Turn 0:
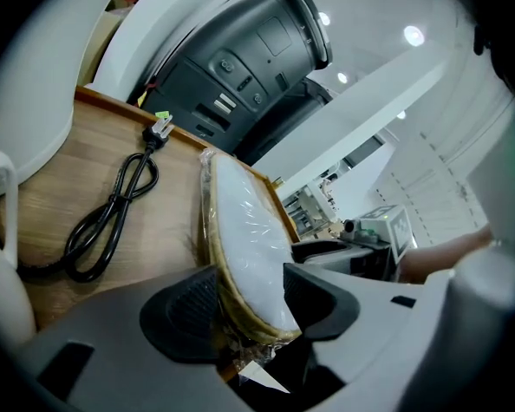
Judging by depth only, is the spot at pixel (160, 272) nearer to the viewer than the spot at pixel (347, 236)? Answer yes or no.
yes
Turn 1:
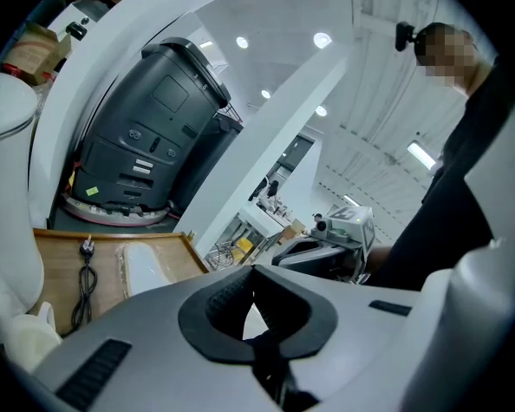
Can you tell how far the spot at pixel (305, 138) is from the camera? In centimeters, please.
around 592.5 cm
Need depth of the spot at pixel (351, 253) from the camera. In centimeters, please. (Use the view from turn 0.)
around 13.0 cm
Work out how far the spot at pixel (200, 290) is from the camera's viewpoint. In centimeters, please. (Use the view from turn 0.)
around 6.6 cm
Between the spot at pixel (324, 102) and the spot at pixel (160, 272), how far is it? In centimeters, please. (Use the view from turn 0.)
around 122.6 cm
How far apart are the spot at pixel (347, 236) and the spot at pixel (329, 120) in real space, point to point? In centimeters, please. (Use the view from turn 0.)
around 68.2 cm
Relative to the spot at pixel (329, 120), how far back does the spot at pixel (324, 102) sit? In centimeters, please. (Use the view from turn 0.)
around 19.1 cm
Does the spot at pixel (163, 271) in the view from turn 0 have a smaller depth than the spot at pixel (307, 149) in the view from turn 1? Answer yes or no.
yes
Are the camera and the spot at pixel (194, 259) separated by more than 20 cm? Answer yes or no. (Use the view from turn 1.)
yes
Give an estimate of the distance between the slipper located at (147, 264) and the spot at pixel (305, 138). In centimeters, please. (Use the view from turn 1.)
around 721.5 cm
